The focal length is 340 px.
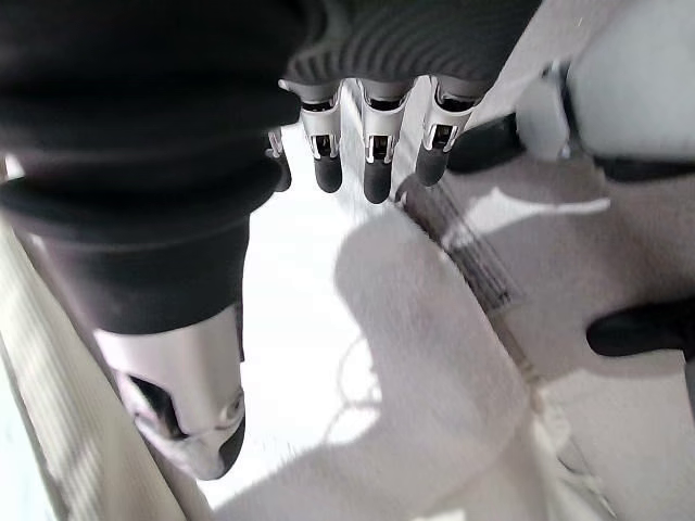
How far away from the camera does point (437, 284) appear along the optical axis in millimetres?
435

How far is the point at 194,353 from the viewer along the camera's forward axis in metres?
0.09

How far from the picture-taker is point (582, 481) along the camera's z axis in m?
0.59

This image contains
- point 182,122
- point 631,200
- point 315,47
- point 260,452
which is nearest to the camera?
point 182,122

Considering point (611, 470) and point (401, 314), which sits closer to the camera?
point (401, 314)

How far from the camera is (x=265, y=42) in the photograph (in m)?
0.07

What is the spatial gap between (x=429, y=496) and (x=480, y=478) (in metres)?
0.07

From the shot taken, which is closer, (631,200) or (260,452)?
(260,452)

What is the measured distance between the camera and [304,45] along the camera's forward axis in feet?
0.26

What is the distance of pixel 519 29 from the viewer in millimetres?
92

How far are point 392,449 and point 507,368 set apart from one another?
0.690 feet

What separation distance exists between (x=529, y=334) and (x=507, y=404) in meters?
0.19

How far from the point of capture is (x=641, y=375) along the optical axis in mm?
543

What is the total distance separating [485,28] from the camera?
3.36 inches

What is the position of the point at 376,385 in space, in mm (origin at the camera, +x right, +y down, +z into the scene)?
(49, 121, 379)

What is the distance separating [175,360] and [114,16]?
0.07 meters

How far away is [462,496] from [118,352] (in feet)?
1.45

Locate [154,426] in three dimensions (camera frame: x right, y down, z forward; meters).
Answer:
(-0.050, 0.042, 0.097)

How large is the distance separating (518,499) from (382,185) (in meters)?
0.46

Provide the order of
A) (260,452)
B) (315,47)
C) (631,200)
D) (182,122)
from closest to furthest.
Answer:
(182,122), (315,47), (260,452), (631,200)

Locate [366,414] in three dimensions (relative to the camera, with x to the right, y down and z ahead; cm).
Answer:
(3.8, 15.0, 37.4)

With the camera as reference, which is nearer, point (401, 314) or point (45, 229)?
point (45, 229)

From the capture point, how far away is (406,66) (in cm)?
9.3
